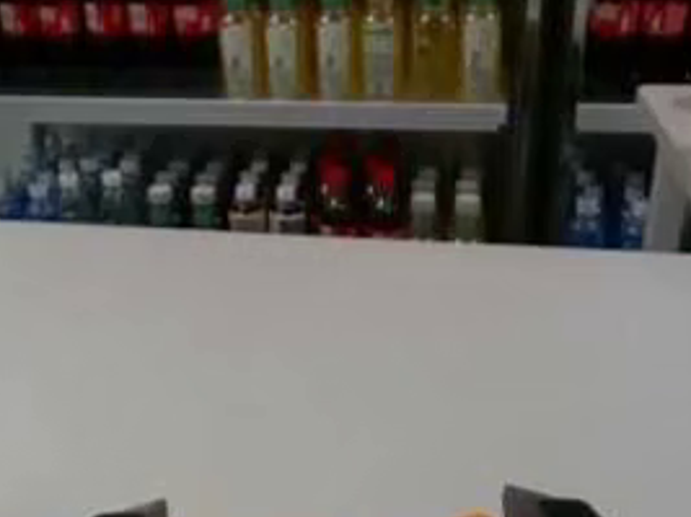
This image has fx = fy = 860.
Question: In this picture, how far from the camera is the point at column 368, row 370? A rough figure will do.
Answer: 46 cm

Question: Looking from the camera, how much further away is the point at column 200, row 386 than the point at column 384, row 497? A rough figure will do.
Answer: 8 cm

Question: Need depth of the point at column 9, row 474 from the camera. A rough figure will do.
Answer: 38 cm

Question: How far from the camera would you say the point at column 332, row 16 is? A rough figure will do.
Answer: 129 cm

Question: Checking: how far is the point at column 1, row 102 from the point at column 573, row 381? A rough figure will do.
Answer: 117 cm

